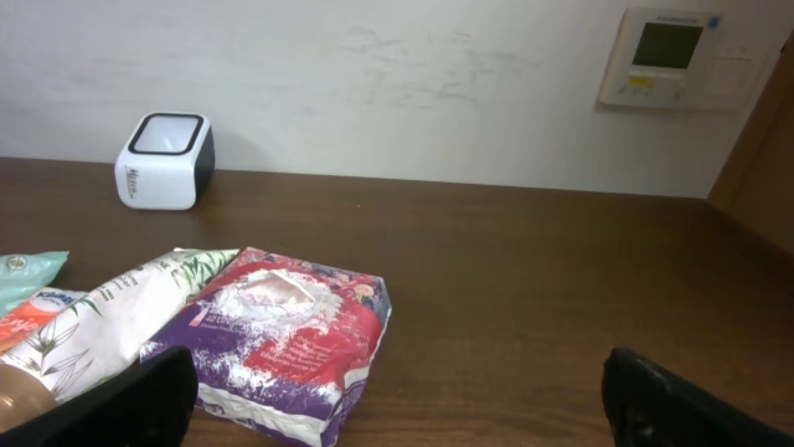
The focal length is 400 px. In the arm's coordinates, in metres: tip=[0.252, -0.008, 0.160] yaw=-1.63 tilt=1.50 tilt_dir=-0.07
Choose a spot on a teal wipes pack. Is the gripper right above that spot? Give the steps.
Teal wipes pack: pixel (29, 271)
Where the gripper would land: below the picture
Offset right in the picture: about -0.290 m
Offset up in the picture: about 0.200 m
Picture right, in the arm's axes = (cos(yaw), sin(yaw)) = (cos(-1.63), sin(-1.63)) = (-0.059, -0.998)
Picture up, in the arm's axes = (-sin(yaw), cos(yaw)) = (0.998, -0.059)
Move = offset right * picture right + offset up * picture up = -0.290 * (-0.059, -0.998) + 0.200 * (0.998, -0.059) = (0.217, 0.278) m
Goal = tip + move = (0.252, -0.008) + (0.217, 0.278) = (0.469, 0.270) m
Distance to move = sqrt(0.217^2 + 0.278^2) = 0.353 m
Lined up (within 0.02 m)? 0.353 >= 0.02, so no
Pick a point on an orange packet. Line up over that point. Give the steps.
Orange packet: pixel (47, 302)
Where the gripper would land: below the picture
Offset right in the picture: about -0.256 m
Offset up in the picture: about 0.171 m
Picture right, in the arm's axes = (cos(yaw), sin(yaw)) = (cos(-1.63), sin(-1.63)) = (-0.059, -0.998)
Picture up, in the arm's axes = (-sin(yaw), cos(yaw)) = (0.998, -0.059)
Move = offset right * picture right + offset up * picture up = -0.256 * (-0.059, -0.998) + 0.171 * (0.998, -0.059) = (0.186, 0.245) m
Goal = tip + move = (0.252, -0.008) + (0.186, 0.245) = (0.438, 0.237) m
Distance to move = sqrt(0.186^2 + 0.245^2) = 0.308 m
Lined up before the move (within 0.02 m)? 0.308 >= 0.02, so no
